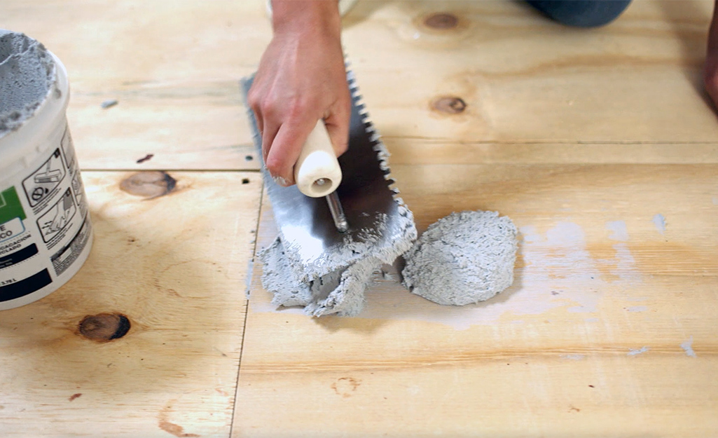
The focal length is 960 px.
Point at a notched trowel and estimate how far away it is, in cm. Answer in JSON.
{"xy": [316, 234], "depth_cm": 93.1}
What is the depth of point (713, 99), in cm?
116.9
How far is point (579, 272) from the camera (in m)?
0.989
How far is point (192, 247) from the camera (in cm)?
101.7
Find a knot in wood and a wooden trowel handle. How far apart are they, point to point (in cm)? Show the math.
Knot in wood: at (148, 183), depth ≈ 108.2 cm
Wooden trowel handle: at (317, 165), depth ≈ 85.2 cm
Offset across the image ≈ 20.1 cm
Depth offset = 108.2 - 85.2 = 23.0 cm
Straight-line distance = √(offset across the image² + depth offset²) = √(20.1² + 23.0²) = 30.5 cm
